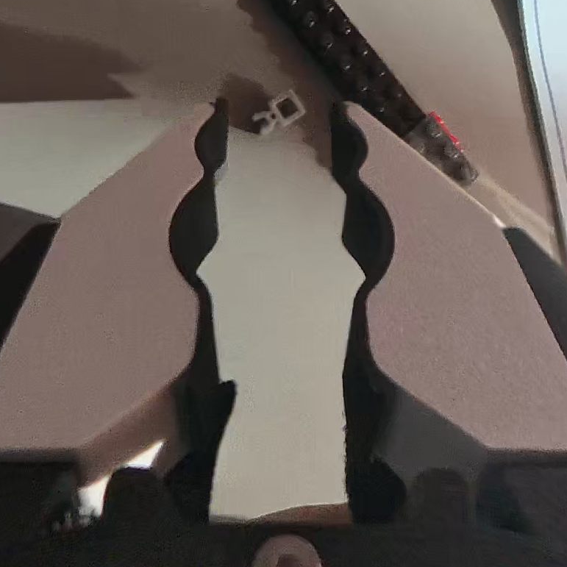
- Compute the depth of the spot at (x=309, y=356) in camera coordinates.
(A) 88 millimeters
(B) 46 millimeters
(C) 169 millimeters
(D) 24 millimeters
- (C) 169 millimeters
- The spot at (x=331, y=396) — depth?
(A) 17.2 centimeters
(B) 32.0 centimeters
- (A) 17.2 centimeters
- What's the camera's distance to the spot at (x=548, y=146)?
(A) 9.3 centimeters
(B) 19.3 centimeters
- (B) 19.3 centimeters
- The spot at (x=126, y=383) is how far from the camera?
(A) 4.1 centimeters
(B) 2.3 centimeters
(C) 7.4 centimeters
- (C) 7.4 centimeters
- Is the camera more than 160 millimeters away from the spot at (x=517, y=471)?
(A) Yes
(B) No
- (B) No
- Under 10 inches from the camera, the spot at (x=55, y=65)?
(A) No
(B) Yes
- (B) Yes
